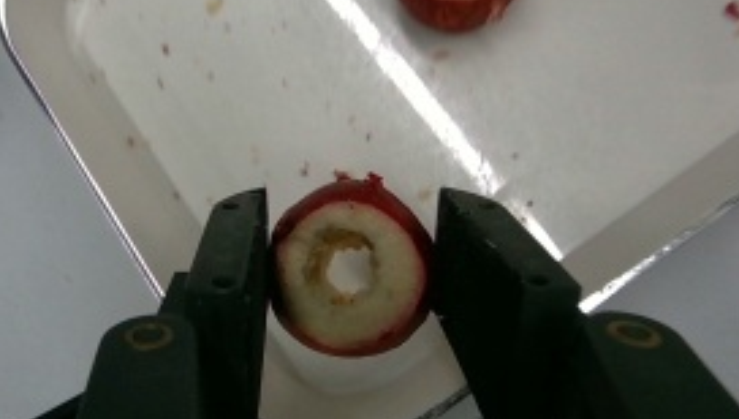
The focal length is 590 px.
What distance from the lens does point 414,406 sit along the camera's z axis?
0.12 metres

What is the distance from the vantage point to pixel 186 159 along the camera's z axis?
0.463ft

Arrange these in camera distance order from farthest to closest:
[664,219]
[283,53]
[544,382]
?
1. [283,53]
2. [664,219]
3. [544,382]

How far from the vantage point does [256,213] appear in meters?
0.09

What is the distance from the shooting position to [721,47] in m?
0.13

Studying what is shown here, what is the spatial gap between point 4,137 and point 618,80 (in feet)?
0.51

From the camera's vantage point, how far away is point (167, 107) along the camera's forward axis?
143mm

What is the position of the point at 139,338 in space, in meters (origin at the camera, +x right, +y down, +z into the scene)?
(-0.026, 0.015, 0.064)

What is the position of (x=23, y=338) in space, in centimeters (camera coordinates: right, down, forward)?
(-8.8, 3.3, 14.2)

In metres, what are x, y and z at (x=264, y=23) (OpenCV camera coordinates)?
(-0.026, -0.046, 0.144)

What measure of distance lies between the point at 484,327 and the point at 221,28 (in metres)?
0.10

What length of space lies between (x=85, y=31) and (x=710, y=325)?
0.532 feet

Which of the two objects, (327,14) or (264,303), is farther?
(327,14)

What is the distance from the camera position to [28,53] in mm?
134

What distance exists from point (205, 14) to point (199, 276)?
0.317 ft

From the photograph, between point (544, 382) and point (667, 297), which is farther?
point (667, 297)

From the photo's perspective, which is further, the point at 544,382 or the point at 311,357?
the point at 311,357

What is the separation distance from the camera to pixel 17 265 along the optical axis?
0.474ft

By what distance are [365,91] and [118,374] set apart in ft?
0.31

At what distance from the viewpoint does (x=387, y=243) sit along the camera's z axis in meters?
0.08

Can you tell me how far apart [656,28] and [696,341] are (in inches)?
2.62

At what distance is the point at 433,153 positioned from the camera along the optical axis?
5.33 inches

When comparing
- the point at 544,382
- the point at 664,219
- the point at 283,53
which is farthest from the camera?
the point at 283,53
